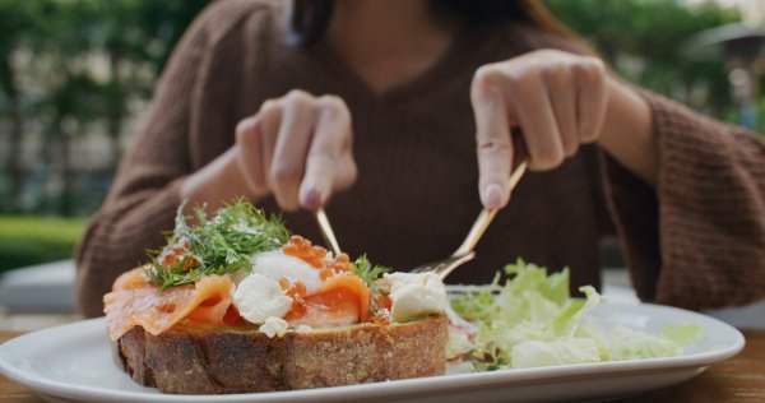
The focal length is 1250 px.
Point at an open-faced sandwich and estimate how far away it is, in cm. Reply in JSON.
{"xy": [269, 311], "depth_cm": 51.9}
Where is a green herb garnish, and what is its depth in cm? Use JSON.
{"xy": [216, 244], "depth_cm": 56.7}
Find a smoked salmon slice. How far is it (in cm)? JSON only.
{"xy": [163, 304], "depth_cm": 54.7}
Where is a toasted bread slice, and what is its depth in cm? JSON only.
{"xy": [283, 356], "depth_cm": 52.4}
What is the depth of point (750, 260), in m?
0.841
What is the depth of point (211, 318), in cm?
53.4
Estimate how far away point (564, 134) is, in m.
0.774
